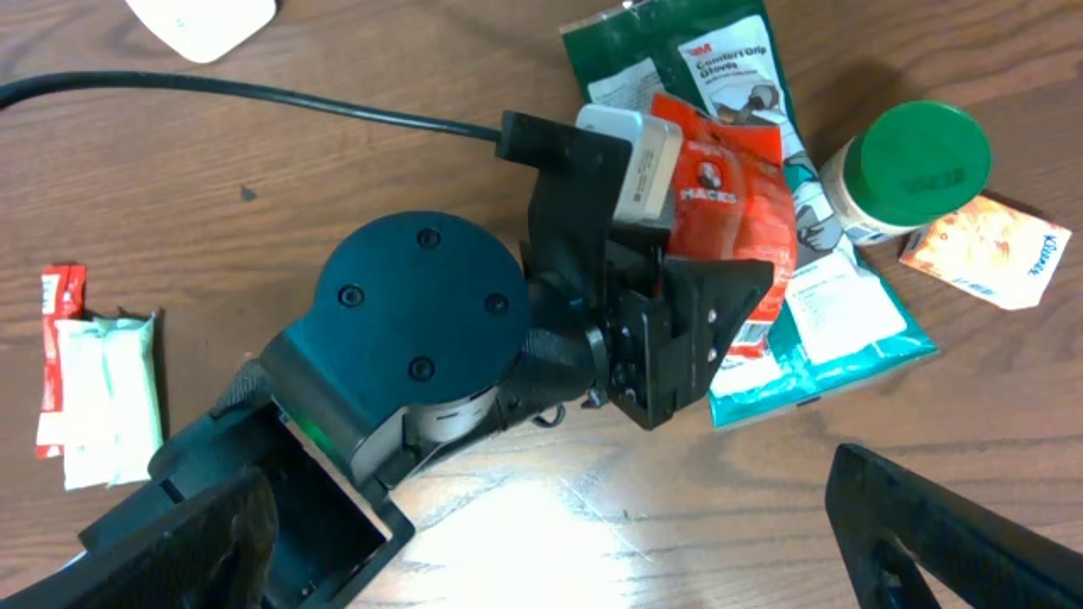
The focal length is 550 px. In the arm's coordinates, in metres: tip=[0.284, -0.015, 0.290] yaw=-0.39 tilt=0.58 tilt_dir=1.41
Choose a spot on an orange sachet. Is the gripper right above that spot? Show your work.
Orange sachet: pixel (985, 252)
Going straight down, the gripper lands at: (600, 408)
Error right in the image ≈ 0.236 m
Error up in the image ≈ 0.098 m
Image right, in the arm's axes = (cos(yaw), sin(yaw)) = (cos(-0.39), sin(-0.39)) = (0.925, -0.380)
Image up, in the arm's axes = (-sin(yaw), cos(yaw)) = (0.380, 0.925)
Move = error right × image right + error up × image up = 0.236 × (0.925, -0.380) + 0.098 × (0.380, 0.925) = (0.256, 0.001) m
Target = tip + move = (0.284, -0.015) + (0.256, 0.001) = (0.540, -0.014) m
Distance to move = √(0.256² + 0.001²) = 0.256 m
Lined up (within 0.02 m)? 0.256 ≥ 0.02, so no
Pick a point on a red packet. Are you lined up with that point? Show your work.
Red packet: pixel (728, 188)
Going straight down, the gripper lands at: (600, 408)
Error right in the image ≈ 0.075 m
Error up in the image ≈ 0.126 m
Image right, in the arm's axes = (cos(yaw), sin(yaw)) = (cos(-0.39), sin(-0.39)) = (0.925, -0.380)
Image up, in the arm's axes = (-sin(yaw), cos(yaw)) = (0.380, 0.925)
Move = error right × image right + error up × image up = 0.075 × (0.925, -0.380) + 0.126 × (0.380, 0.925) = (0.117, 0.088) m
Target = tip + move = (0.284, -0.015) + (0.117, 0.088) = (0.401, 0.073) m
Distance to move = √(0.117² + 0.088²) = 0.146 m
Lined up (within 0.02 m)? 0.146 ≥ 0.02, so no
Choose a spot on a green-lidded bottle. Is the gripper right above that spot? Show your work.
Green-lidded bottle: pixel (906, 170)
Going straight down, the gripper lands at: (600, 408)
Error right in the image ≈ 0.169 m
Error up in the image ≈ 0.133 m
Image right, in the arm's axes = (cos(yaw), sin(yaw)) = (cos(-0.39), sin(-0.39)) = (0.925, -0.380)
Image up, in the arm's axes = (-sin(yaw), cos(yaw)) = (0.380, 0.925)
Move = error right × image right + error up × image up = 0.169 × (0.925, -0.380) + 0.133 × (0.380, 0.925) = (0.207, 0.059) m
Target = tip + move = (0.284, -0.015) + (0.207, 0.059) = (0.491, 0.044) m
Distance to move = √(0.207² + 0.059²) = 0.215 m
Lined up (within 0.02 m)? 0.215 ≥ 0.02, so no
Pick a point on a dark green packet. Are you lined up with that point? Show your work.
Dark green packet: pixel (677, 70)
Going straight down, the gripper lands at: (600, 408)
Error right in the image ≈ 0.057 m
Error up in the image ≈ 0.232 m
Image right, in the arm's axes = (cos(yaw), sin(yaw)) = (cos(-0.39), sin(-0.39)) = (0.925, -0.380)
Image up, in the arm's axes = (-sin(yaw), cos(yaw)) = (0.380, 0.925)
Move = error right × image right + error up × image up = 0.057 × (0.925, -0.380) + 0.232 × (0.380, 0.925) = (0.141, 0.193) m
Target = tip + move = (0.284, -0.015) + (0.141, 0.193) = (0.425, 0.178) m
Distance to move = √(0.141² + 0.193²) = 0.239 m
Lined up (within 0.02 m)? 0.239 ≥ 0.02, so no
